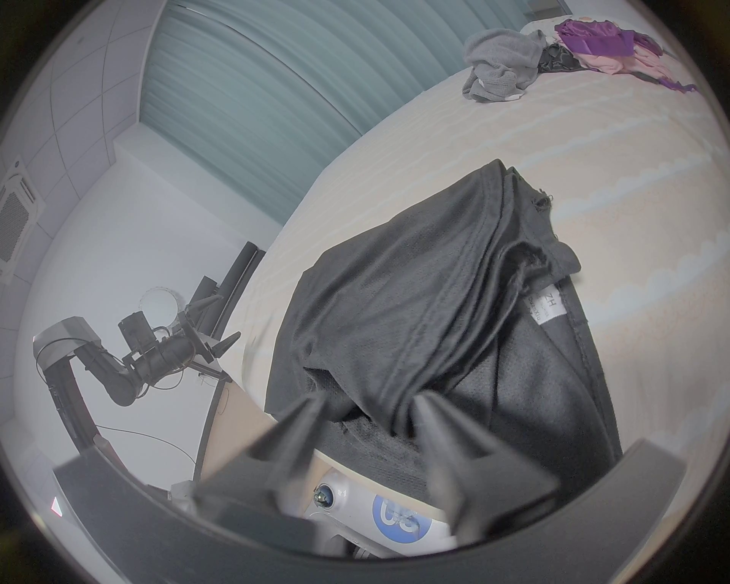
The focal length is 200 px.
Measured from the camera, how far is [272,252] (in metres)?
0.78

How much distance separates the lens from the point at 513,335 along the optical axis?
0.08 meters

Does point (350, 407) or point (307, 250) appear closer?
point (350, 407)

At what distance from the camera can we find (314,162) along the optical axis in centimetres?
160.8

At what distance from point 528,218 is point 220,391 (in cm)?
274.9

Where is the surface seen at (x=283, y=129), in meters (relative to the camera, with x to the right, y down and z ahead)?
(-0.705, -1.412, 1.335)

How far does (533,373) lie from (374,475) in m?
0.11

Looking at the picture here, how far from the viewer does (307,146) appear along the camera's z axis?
146.4cm

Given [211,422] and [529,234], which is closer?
[529,234]

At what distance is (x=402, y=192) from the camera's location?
25.6 cm

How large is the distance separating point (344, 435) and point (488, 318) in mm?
115

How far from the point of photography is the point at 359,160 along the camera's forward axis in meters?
0.58

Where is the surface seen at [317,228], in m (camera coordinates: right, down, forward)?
(-0.114, -0.156, 0.459)

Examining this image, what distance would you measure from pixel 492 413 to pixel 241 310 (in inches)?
31.82

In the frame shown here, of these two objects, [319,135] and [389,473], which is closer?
[389,473]

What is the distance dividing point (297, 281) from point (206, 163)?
2.65 m

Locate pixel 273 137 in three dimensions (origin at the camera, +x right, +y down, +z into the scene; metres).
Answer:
(-0.825, -1.409, 1.402)

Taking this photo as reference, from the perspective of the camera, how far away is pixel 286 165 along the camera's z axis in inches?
65.91

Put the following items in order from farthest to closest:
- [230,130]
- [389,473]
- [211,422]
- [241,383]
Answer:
[211,422] > [230,130] > [241,383] > [389,473]

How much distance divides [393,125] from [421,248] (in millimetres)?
760

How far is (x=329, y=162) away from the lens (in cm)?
158.2

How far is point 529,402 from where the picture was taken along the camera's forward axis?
62 millimetres

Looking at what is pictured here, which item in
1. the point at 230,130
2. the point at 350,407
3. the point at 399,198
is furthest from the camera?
the point at 230,130
